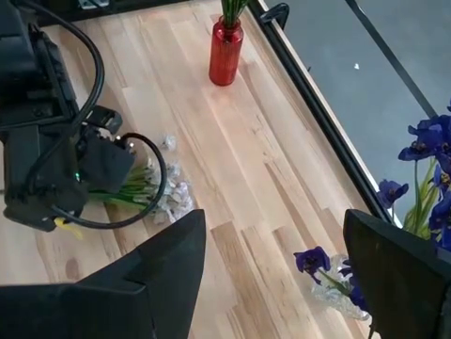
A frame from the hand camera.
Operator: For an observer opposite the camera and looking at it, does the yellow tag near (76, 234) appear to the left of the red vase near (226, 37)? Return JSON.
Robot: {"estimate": "no"}
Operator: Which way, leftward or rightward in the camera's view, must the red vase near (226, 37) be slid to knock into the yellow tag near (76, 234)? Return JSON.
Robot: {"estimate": "leftward"}
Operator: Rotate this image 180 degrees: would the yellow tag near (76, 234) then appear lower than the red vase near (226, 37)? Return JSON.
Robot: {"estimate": "no"}
